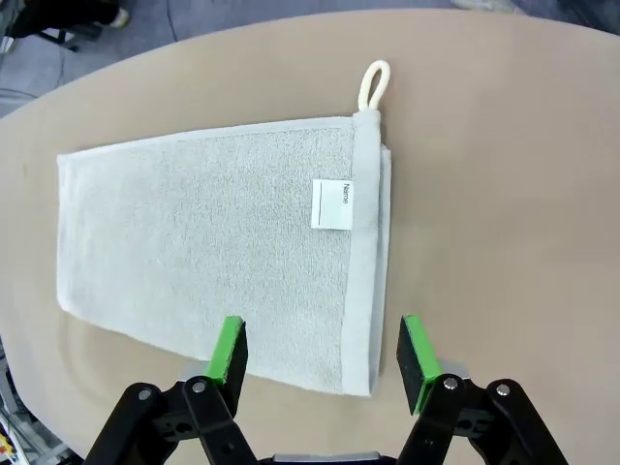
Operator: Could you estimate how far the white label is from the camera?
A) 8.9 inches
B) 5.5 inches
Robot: A
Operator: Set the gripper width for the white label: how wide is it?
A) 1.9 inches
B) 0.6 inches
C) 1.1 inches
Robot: C
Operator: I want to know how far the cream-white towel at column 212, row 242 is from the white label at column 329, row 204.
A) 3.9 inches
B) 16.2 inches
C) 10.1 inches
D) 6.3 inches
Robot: A
